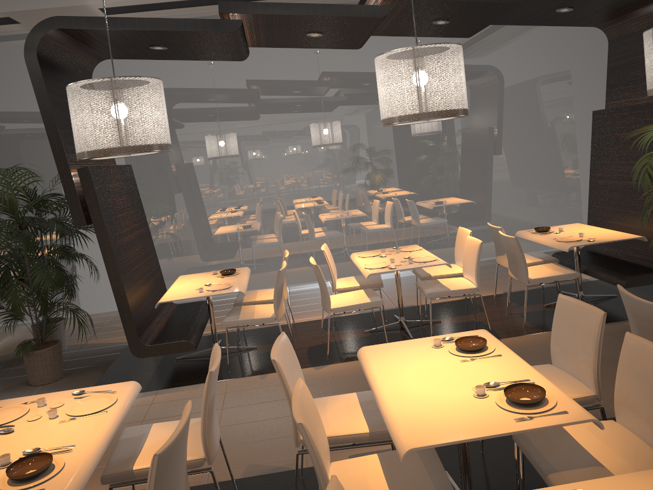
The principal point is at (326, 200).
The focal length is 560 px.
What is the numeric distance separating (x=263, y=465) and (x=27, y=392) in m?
2.91

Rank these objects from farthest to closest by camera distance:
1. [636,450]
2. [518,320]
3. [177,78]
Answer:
1. [177,78]
2. [518,320]
3. [636,450]

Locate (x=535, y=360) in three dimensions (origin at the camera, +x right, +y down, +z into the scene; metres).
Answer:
(1.68, 1.29, 4.55)

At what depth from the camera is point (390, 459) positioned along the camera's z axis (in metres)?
2.49

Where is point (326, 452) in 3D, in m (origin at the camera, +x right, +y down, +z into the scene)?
(0.00, 1.09, 2.44)

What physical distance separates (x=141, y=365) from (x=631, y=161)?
17.5 feet

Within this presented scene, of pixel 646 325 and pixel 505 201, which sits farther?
pixel 505 201

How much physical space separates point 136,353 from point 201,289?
762 millimetres

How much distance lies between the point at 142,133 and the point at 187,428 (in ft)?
6.75

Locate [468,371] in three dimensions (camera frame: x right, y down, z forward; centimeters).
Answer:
(68, 82, 271)

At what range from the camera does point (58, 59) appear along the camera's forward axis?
16.5 feet

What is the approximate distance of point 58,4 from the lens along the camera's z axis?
21.8 feet

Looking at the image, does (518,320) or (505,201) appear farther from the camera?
(505,201)

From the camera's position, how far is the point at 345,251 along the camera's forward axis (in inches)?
313

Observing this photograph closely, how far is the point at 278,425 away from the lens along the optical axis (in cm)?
395

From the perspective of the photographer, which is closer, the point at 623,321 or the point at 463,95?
the point at 463,95

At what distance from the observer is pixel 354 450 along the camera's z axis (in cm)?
350

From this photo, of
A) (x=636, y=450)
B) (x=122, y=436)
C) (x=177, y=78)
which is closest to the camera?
(x=636, y=450)

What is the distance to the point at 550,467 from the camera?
2297 millimetres

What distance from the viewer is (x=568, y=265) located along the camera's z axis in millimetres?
6154

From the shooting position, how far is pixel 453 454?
3320 millimetres

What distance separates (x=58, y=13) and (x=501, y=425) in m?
6.91

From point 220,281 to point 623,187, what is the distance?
426 cm
